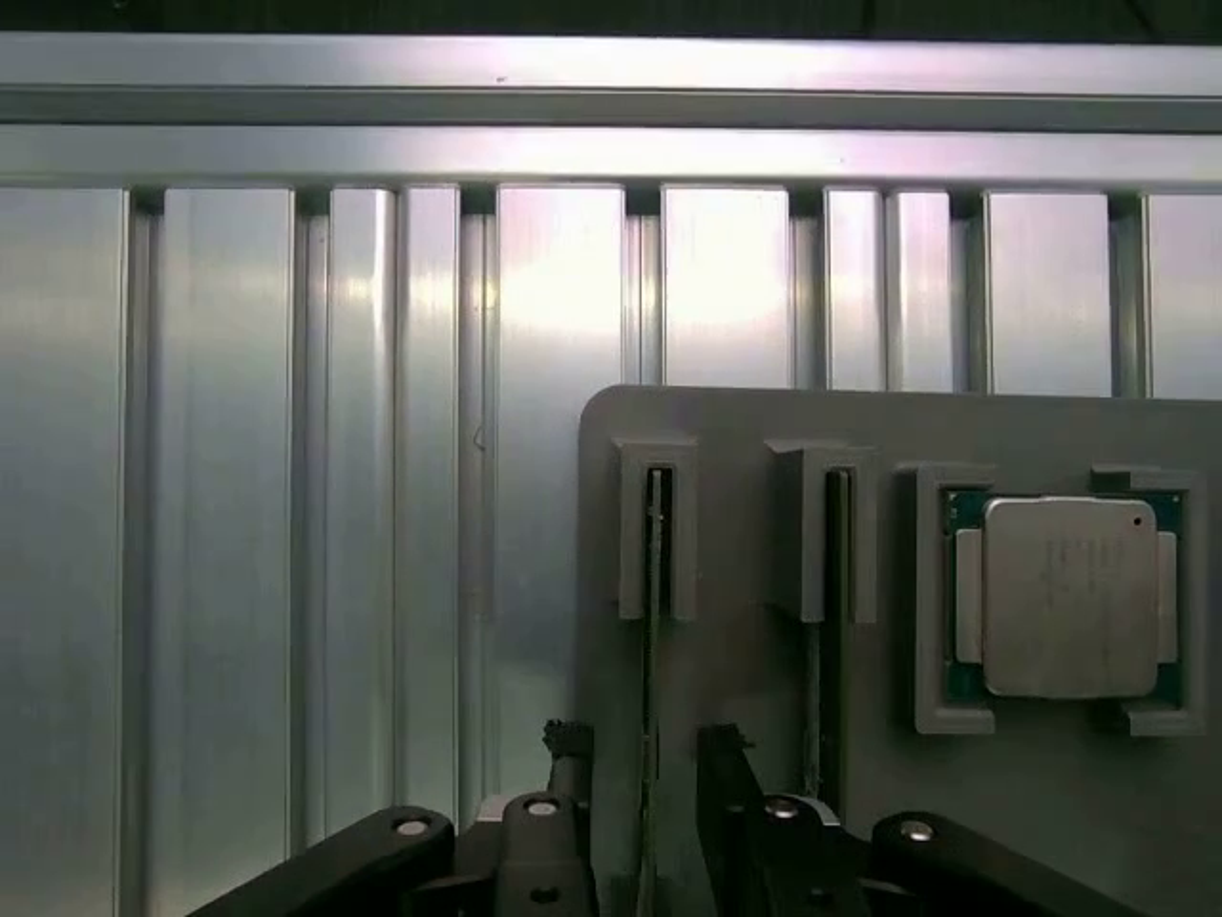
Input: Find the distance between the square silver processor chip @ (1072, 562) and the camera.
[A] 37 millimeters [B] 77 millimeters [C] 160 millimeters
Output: [C]
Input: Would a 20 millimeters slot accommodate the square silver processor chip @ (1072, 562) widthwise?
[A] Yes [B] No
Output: [B]
